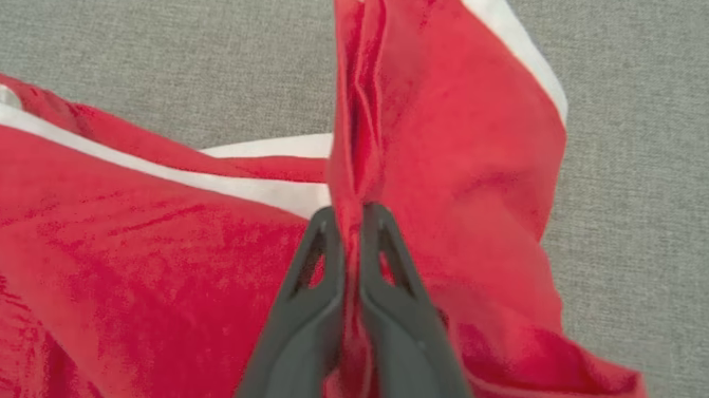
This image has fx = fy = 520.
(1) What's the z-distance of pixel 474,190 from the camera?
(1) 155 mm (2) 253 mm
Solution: (1) 155 mm
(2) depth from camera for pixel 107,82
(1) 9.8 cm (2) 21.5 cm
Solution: (2) 21.5 cm
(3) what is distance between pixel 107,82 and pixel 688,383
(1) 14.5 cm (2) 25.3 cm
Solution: (2) 25.3 cm
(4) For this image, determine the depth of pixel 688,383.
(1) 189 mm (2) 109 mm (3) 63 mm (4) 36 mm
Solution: (1) 189 mm
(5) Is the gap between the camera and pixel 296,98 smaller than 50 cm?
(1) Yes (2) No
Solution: (1) Yes
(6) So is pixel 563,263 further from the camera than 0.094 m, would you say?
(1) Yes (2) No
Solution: (1) Yes
